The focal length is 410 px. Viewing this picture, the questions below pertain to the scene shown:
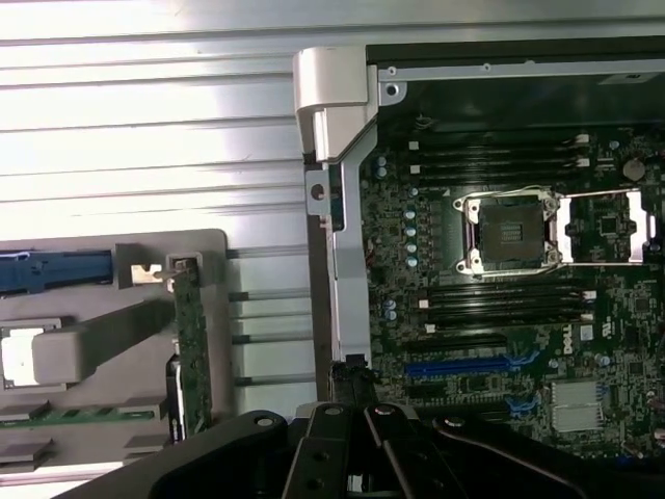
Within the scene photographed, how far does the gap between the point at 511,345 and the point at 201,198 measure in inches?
12.29

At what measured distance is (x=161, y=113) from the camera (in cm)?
37.1

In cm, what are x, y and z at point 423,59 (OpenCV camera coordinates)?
(4.7, -10.0, 20.9)

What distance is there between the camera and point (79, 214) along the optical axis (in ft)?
1.22

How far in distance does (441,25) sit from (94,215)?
0.36 metres

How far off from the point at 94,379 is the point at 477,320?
0.35m

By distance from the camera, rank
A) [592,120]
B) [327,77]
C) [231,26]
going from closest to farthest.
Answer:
[327,77]
[592,120]
[231,26]

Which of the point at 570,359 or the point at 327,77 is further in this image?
the point at 570,359

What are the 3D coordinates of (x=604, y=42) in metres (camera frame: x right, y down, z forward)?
(0.143, -0.111, 0.212)

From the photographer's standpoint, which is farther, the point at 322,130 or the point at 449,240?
the point at 449,240

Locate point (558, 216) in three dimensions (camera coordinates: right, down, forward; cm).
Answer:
(19.9, -3.3, 35.6)

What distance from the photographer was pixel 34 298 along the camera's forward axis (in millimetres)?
365

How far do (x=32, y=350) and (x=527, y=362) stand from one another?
14.34 inches

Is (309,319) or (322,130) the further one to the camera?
(309,319)

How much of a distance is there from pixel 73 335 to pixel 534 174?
0.37 metres

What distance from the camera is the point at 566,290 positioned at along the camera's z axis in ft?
1.20

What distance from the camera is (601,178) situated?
364 mm

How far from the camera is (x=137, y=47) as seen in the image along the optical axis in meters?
0.37

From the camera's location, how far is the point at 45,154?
1.212 feet

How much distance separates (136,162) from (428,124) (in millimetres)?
261

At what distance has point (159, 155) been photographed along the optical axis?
37.2 centimetres

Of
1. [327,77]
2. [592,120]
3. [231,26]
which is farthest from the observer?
[231,26]

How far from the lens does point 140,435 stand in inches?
14.59
